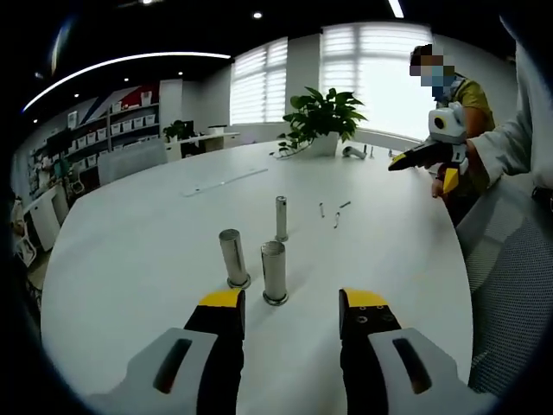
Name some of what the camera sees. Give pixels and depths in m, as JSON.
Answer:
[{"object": "potted plant", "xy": [320, 111], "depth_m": 0.747}]

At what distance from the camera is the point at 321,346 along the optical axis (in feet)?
0.389

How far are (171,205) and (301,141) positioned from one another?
638 mm

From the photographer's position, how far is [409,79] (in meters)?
1.481

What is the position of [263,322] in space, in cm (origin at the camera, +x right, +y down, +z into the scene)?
(-2.4, 10.1, 14.0)

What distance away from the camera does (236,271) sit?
0.166 meters

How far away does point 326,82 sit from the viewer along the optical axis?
2.194 metres

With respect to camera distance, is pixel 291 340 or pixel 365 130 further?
pixel 365 130

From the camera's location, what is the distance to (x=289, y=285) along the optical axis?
18.2 centimetres

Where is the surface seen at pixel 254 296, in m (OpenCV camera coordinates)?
(-0.036, 0.087, 0.166)

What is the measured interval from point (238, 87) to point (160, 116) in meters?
2.210

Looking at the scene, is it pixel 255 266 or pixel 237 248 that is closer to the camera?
pixel 237 248

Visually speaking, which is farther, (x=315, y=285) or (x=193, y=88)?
(x=193, y=88)

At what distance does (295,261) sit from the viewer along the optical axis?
21.7 centimetres

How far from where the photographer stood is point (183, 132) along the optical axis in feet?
8.782

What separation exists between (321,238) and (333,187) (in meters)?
0.233

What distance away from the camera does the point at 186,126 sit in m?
2.800

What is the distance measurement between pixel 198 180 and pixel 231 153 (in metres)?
0.473
